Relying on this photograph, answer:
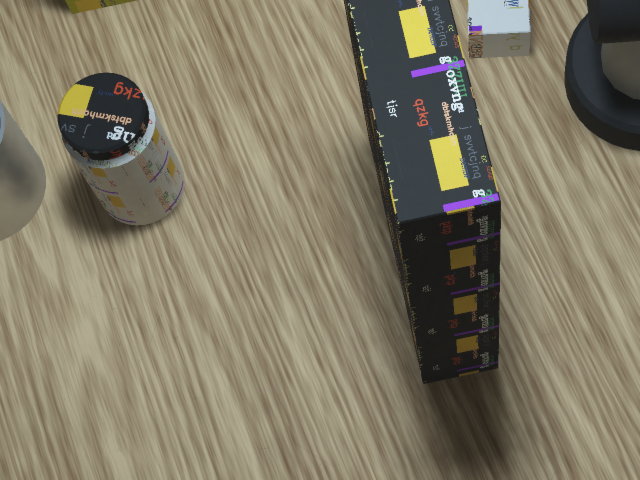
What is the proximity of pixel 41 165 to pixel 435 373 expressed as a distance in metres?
0.337

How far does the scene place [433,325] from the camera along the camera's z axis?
0.871 m

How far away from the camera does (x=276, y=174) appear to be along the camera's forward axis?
3.461 feet

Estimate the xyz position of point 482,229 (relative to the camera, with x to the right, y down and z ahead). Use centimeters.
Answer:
(8.4, -0.5, 74.3)

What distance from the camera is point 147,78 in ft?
3.599

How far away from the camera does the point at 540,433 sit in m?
0.962

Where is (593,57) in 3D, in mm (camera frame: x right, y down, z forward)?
(195, -130, 1023)

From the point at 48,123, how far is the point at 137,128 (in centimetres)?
17.6

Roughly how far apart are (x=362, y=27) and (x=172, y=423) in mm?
358

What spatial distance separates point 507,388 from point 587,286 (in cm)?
9.3

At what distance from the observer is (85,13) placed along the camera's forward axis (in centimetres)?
112.5

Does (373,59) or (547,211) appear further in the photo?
(547,211)

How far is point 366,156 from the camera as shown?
3.452ft

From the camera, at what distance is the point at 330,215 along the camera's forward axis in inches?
40.87

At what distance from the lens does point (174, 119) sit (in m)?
1.081

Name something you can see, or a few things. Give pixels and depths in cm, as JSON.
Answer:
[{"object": "jar", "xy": [121, 148], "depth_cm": 93.9}]

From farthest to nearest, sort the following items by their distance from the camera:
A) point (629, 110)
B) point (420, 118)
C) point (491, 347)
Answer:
point (629, 110)
point (491, 347)
point (420, 118)

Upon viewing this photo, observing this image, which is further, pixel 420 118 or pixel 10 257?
pixel 10 257
